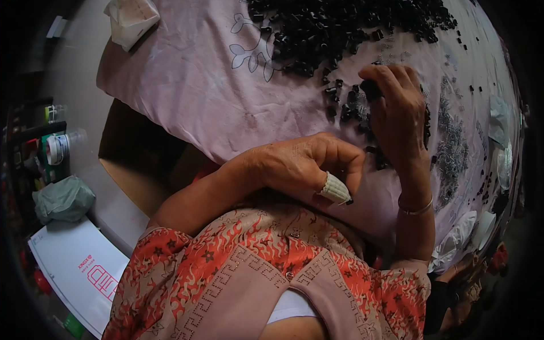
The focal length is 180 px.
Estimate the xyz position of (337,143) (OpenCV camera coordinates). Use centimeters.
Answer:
(6.7, -2.7, 16.9)

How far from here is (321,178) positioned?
0.171 m

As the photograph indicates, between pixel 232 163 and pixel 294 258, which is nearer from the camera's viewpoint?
pixel 294 258

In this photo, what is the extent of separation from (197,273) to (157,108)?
242 millimetres

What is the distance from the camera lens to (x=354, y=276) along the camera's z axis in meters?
0.182

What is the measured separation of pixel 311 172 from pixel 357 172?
0.054 meters

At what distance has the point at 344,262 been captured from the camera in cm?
20.1

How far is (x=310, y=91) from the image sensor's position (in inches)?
8.31

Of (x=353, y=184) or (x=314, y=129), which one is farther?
(x=314, y=129)

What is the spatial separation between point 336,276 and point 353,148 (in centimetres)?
14.9

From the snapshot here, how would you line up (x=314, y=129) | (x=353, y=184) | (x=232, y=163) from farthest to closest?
(x=314, y=129)
(x=232, y=163)
(x=353, y=184)

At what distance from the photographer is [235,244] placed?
18.1cm

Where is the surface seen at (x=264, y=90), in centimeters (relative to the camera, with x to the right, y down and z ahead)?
(-1.0, -10.6, 21.7)

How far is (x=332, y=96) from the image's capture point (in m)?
0.212

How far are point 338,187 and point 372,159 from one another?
0.359 ft

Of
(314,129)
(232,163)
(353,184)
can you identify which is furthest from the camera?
(314,129)

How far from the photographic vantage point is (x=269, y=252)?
7.32 inches

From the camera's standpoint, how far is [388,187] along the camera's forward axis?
25.0 cm

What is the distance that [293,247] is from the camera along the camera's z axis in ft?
0.602

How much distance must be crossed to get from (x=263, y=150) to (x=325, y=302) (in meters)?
0.169

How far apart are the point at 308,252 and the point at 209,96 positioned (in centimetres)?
24.1

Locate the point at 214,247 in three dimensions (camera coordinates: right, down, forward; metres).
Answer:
(-0.057, 0.079, 0.158)

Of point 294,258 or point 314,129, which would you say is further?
point 314,129
